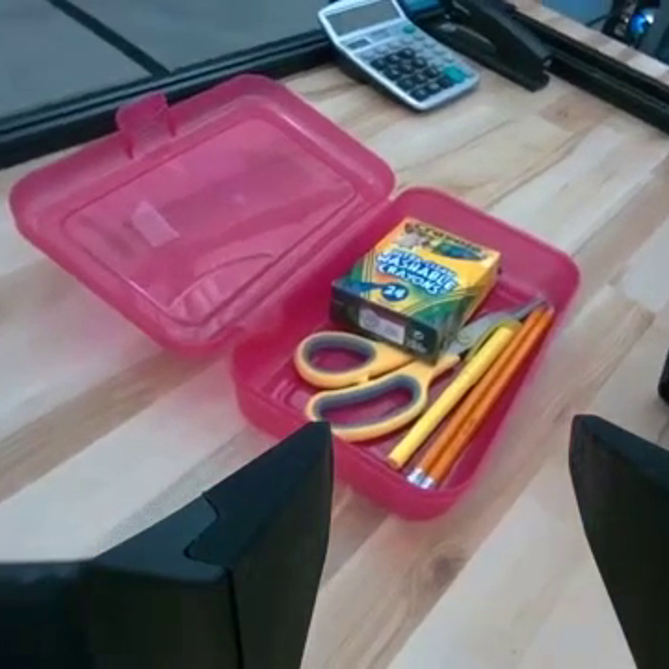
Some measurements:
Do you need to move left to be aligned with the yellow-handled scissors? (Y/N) Y
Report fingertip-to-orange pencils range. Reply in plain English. roughly 0.248m
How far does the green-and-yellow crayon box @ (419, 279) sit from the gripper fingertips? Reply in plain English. roughly 0.264m
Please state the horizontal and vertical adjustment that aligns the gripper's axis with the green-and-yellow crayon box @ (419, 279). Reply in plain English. It's 0.003m to the right and 0.035m down in the gripper's frame.
